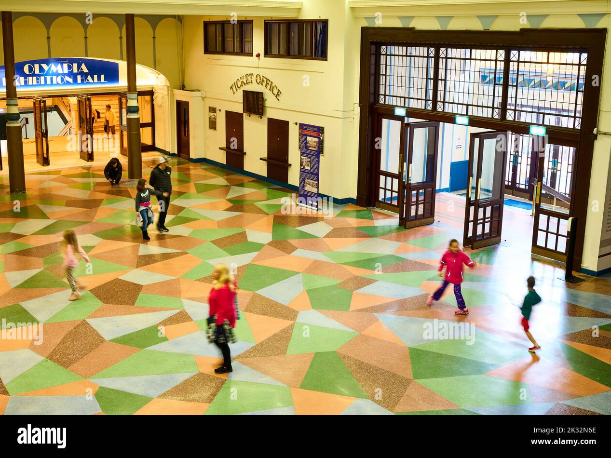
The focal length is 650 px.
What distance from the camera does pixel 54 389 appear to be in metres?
8.16

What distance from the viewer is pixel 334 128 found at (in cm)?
1670

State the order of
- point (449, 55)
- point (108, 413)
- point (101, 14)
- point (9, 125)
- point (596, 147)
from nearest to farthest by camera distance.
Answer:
point (108, 413) < point (596, 147) < point (449, 55) < point (9, 125) < point (101, 14)

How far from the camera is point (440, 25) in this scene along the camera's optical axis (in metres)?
14.1

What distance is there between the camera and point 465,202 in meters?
17.4

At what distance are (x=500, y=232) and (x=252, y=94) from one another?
29.1 feet

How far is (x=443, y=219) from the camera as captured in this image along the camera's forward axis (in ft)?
52.2

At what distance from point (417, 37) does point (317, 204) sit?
477cm

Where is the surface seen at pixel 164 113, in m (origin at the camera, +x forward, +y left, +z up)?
(23.06, 5.01, 4.10)

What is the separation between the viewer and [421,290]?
37.6 ft

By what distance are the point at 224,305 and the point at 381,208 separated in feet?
30.1

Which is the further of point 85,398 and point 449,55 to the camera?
point 449,55

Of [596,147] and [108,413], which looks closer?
[108,413]

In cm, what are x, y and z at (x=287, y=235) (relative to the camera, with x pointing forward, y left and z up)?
(1447, 41, -15)

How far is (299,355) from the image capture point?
9.12 meters

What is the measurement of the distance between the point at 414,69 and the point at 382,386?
9167 mm

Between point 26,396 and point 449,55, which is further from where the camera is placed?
point 449,55

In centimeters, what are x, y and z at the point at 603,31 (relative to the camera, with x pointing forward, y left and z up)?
(1122, -516, 342)

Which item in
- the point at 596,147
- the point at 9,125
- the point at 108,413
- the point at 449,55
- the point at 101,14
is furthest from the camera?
the point at 101,14

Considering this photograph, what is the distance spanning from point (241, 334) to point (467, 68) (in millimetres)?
8662

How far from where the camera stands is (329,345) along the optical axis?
941 cm

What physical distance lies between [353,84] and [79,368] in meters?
10.4

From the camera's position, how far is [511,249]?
13.7 meters
